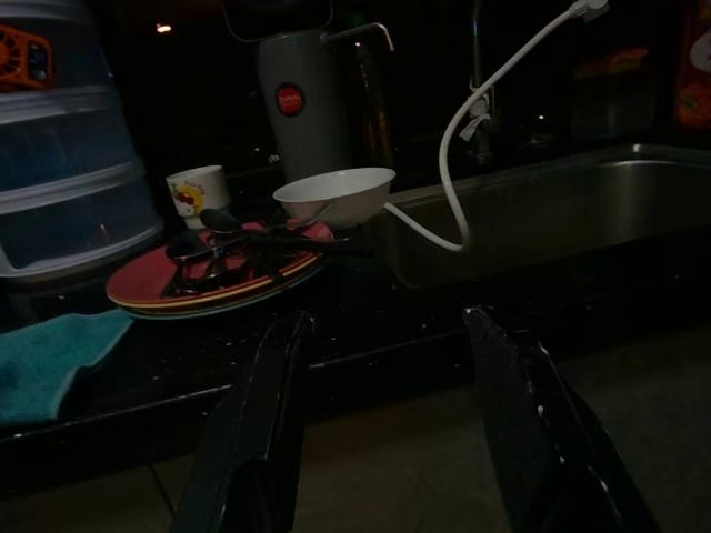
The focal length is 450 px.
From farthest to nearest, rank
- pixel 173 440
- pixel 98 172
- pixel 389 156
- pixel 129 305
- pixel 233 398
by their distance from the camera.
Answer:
pixel 389 156, pixel 98 172, pixel 129 305, pixel 173 440, pixel 233 398

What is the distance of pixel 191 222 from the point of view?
693 millimetres

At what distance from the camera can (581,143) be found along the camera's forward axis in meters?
0.824

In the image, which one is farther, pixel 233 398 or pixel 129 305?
pixel 129 305

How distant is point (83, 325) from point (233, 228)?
19.0 centimetres

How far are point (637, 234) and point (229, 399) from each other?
877 millimetres

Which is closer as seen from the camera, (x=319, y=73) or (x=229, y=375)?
(x=229, y=375)

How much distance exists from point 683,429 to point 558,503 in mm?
466

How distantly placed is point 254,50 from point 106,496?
56.8 cm

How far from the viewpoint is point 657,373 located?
0.390m

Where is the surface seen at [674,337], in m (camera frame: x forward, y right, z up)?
(0.376, 0.261, -0.060)

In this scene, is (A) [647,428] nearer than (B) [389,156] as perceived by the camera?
Yes

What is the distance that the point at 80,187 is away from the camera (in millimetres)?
578

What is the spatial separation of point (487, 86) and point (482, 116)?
106 mm

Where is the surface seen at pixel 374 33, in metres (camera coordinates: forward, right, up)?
(0.631, 0.021, 0.320)

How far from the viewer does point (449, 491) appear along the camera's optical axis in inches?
15.90

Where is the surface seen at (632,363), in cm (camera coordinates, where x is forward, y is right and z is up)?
(38.0, 22.8, -8.3)

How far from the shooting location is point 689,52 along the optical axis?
0.716m

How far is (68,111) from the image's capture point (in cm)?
56.4

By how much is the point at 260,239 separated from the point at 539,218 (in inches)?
21.19

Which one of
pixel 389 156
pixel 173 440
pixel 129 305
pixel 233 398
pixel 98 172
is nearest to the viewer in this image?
pixel 233 398

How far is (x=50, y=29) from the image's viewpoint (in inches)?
21.96

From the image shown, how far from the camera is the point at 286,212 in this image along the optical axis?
0.564m
